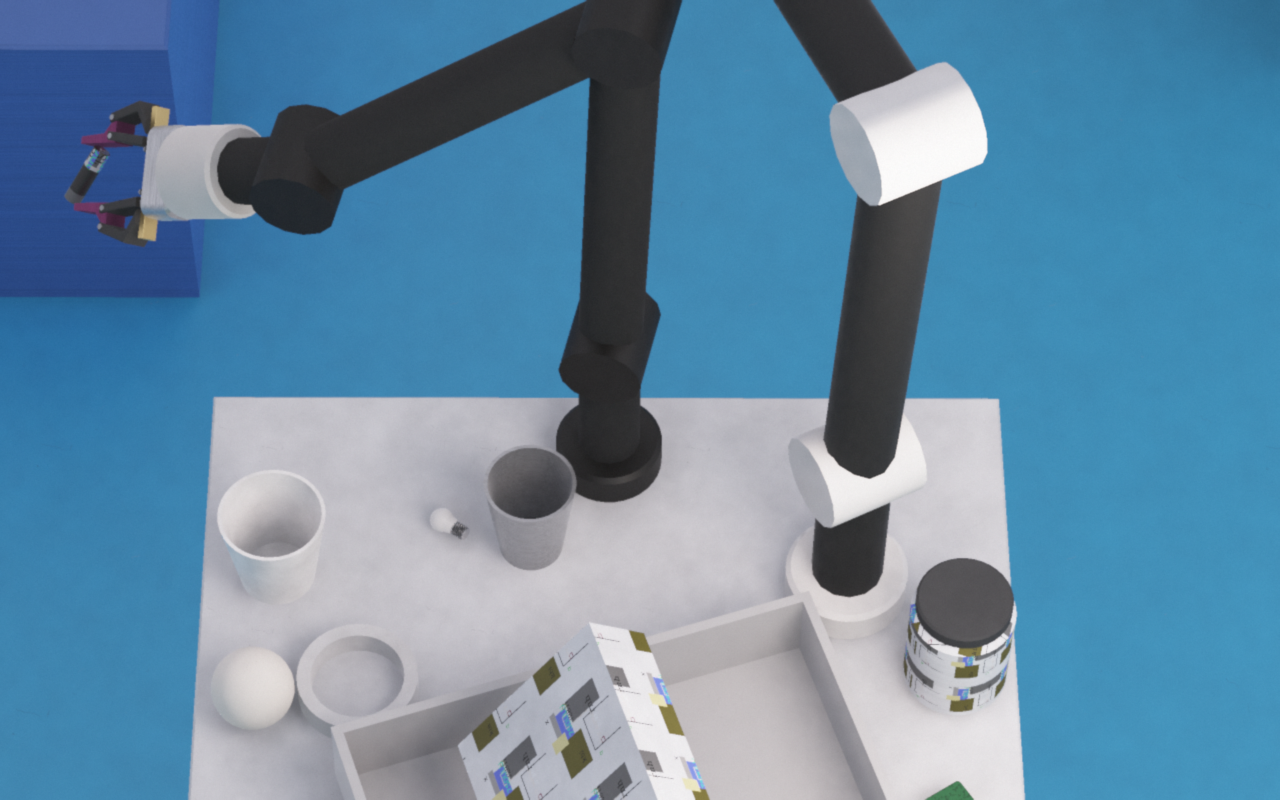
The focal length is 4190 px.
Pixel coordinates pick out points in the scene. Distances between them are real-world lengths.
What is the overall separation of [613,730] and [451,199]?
1.645m

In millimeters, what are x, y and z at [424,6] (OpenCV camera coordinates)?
(-250, -457, 4869)

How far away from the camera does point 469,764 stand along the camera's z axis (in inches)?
128.19

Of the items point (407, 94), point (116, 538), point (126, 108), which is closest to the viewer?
point (407, 94)

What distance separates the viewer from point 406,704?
3.361m

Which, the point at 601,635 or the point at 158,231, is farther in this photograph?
the point at 158,231

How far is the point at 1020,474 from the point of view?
450.9 centimetres

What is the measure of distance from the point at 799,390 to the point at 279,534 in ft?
3.962

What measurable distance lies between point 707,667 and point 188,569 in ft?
3.817

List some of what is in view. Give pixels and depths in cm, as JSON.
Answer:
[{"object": "battery", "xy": [87, 174], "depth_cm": 335.3}]

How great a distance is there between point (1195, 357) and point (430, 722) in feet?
5.009

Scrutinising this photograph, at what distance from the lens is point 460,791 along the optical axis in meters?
3.341

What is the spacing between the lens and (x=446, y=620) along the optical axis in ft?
11.267

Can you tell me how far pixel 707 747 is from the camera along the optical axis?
132.53 inches

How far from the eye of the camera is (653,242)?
15.352 ft

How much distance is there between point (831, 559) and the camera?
3372mm

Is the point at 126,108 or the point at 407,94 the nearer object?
the point at 407,94

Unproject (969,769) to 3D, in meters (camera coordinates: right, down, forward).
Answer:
(0.264, 0.296, 3.361)
